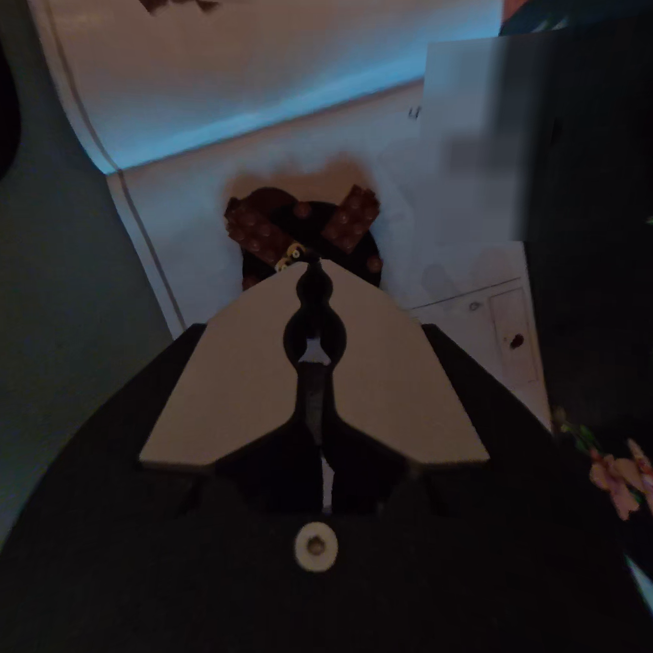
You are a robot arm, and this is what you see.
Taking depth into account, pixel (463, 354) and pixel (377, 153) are 11.1 centimeters apart.
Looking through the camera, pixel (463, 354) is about 8.8 centimeters away.
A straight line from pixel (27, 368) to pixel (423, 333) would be 19.3 centimeters long.
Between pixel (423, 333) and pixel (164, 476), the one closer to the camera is pixel (164, 476).
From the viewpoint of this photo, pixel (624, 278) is 12.4 centimeters away.
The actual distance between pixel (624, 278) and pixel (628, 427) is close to 6.1 centimeters.
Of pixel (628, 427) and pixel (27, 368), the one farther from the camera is pixel (27, 368).
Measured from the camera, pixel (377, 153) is 15.9 centimeters away.
